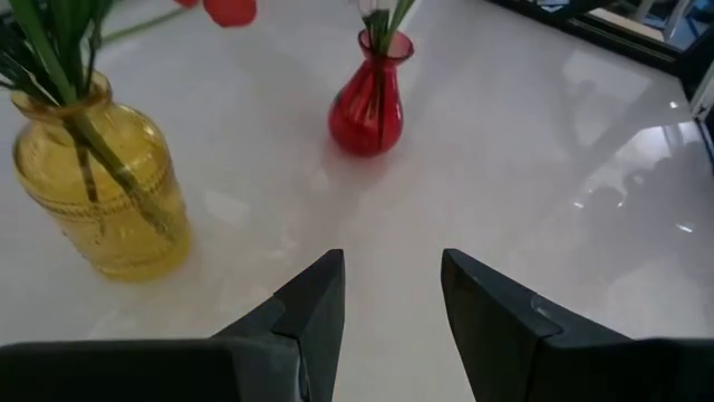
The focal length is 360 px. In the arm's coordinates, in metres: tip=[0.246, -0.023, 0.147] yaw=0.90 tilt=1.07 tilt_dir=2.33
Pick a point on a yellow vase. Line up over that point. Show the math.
Yellow vase: pixel (100, 184)
Spot straight below the gripper: (314, 387)
Error right in the image ≈ -0.123 m
Error up in the image ≈ 0.062 m
Image right, in the arm's axes = (cos(yaw), sin(yaw)) = (cos(0.90), sin(0.90)) = (0.622, 0.783)
Image up, in the arm's axes = (-sin(yaw), cos(yaw)) = (-0.783, 0.622)
Move = error right × image right + error up × image up = -0.123 × (0.622, 0.783) + 0.062 × (-0.783, 0.622) = (-0.125, -0.058) m
New position = tip + move = (0.246, -0.023) + (-0.125, -0.058) = (0.121, -0.081) m
Length of the move = √((-0.125)² + (-0.058)²) = 0.138 m
Already lined up (within 0.02 m)? 0.138 ≥ 0.02, so no
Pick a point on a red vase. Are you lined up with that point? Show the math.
Red vase: pixel (369, 94)
Spot straight below the gripper: (314, 387)
Error right in the image ≈ 0.015 m
Error up in the image ≈ 0.206 m
Image right, in the arm's axes = (cos(yaw), sin(yaw)) = (cos(0.90), sin(0.90)) = (0.622, 0.783)
Image up, in the arm's axes = (-sin(yaw), cos(yaw)) = (-0.783, 0.622)
Move = error right × image right + error up × image up = 0.015 × (0.622, 0.783) + 0.206 × (-0.783, 0.622) = (-0.152, 0.140) m
New position = tip + move = (0.246, -0.023) + (-0.152, 0.140) = (0.094, 0.117) m
Length of the move = √((-0.152)² + 0.140²) = 0.207 m
Lined up (within 0.02 m)? 0.207 ≥ 0.02, so no
